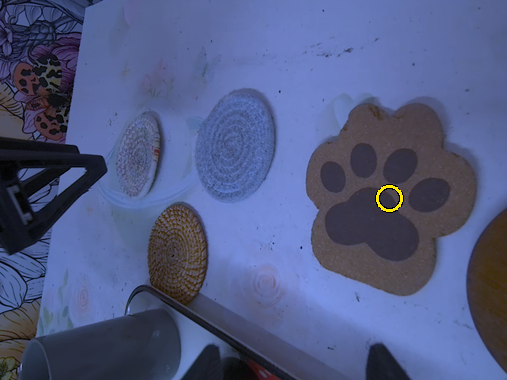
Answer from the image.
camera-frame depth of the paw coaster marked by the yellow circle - 20 centimetres
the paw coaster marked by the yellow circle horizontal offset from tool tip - right 7 centimetres
